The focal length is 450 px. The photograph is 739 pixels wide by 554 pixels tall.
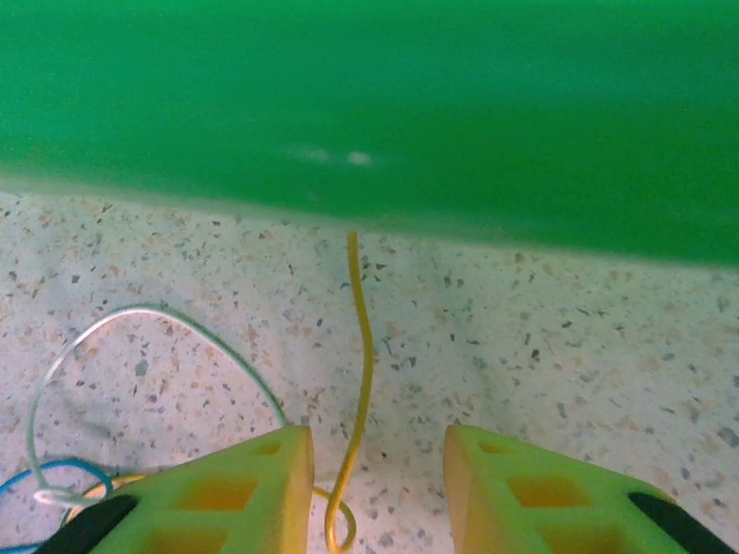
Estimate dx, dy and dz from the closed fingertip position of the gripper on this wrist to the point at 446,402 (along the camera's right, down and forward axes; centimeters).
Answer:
(1.8, -0.4, 2.2)

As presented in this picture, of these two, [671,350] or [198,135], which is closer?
[671,350]

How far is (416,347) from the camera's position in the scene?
118 mm

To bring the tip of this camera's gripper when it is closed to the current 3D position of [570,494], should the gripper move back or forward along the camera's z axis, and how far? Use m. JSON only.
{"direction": "back", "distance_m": 0.022}

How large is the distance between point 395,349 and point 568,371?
4.3cm

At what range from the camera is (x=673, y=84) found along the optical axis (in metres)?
0.104

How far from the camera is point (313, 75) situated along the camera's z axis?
12.2cm

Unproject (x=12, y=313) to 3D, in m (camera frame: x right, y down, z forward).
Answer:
(-0.119, 0.010, 0.148)

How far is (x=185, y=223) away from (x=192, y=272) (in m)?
0.016

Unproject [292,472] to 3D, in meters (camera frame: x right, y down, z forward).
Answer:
(-0.014, 0.035, 0.082)

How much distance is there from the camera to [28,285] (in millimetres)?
148

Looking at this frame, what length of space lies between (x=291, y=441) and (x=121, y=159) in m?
0.108

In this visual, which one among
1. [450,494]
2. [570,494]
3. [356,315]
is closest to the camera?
[570,494]

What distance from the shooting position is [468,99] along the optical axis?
112mm

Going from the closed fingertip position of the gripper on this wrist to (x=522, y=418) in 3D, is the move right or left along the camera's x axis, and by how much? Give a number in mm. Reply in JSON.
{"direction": "right", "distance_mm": 36}

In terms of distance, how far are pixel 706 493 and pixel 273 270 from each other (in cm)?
11.8

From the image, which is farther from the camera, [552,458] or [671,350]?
[671,350]

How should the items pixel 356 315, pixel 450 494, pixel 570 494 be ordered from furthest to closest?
1. pixel 356 315
2. pixel 450 494
3. pixel 570 494

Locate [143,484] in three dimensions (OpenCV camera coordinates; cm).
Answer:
(-3.5, 3.1, 6.8)

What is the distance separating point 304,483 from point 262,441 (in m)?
0.019

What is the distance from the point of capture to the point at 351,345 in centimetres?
12.2

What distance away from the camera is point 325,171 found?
0.405 ft

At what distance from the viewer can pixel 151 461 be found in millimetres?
130

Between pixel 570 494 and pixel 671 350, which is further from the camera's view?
pixel 671 350

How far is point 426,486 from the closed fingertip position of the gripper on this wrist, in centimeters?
2.9

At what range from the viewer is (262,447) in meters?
0.081

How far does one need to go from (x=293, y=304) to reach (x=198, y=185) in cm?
4.8
